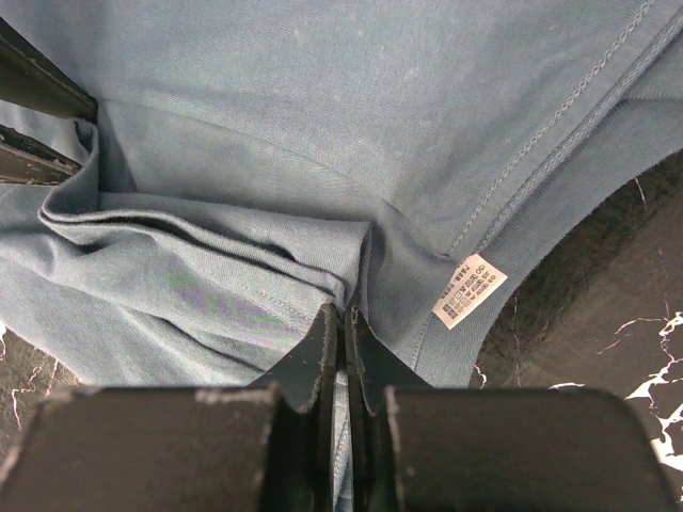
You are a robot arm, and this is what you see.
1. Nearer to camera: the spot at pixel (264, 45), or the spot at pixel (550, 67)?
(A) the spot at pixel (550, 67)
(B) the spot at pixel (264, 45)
(A) the spot at pixel (550, 67)
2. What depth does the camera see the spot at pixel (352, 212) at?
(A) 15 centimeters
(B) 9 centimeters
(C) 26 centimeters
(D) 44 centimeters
(A) 15 centimeters
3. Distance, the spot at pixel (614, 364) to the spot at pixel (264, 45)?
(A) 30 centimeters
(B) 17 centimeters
(B) 17 centimeters
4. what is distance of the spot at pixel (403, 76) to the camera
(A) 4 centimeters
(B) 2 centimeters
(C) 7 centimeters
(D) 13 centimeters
(D) 13 centimeters
